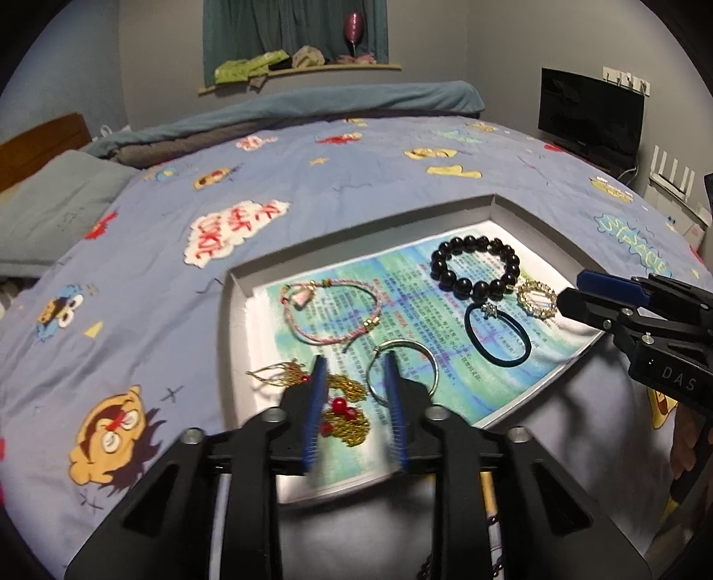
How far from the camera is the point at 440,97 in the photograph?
3.079ft

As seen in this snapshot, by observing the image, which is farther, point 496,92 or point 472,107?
point 496,92

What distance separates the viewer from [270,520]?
0.136ft

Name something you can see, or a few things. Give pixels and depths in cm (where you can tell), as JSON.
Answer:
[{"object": "red-beaded gold ornament", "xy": [343, 408], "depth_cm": 14.9}, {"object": "silver bangle", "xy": [403, 370]}, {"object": "lavender-blue cartoon-print sheet", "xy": [133, 339], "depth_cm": 19.9}]

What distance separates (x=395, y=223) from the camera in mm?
252

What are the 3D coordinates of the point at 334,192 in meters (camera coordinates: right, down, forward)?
(-0.032, -0.149, 0.379)

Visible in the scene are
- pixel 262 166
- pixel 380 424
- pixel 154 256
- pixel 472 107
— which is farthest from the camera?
pixel 472 107

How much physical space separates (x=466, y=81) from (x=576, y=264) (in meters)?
2.63

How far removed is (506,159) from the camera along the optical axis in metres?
0.49

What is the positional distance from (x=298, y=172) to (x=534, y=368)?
480mm

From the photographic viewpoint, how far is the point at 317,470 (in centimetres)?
12.6

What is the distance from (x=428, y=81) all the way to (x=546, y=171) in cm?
209.1

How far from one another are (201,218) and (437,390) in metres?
0.40

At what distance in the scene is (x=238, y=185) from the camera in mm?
454

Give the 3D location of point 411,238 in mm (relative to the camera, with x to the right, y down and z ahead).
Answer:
(54, -56, 264)

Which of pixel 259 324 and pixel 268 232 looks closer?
pixel 259 324

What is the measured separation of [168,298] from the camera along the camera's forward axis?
23.6 centimetres

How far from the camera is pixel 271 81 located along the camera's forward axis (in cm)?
154.1
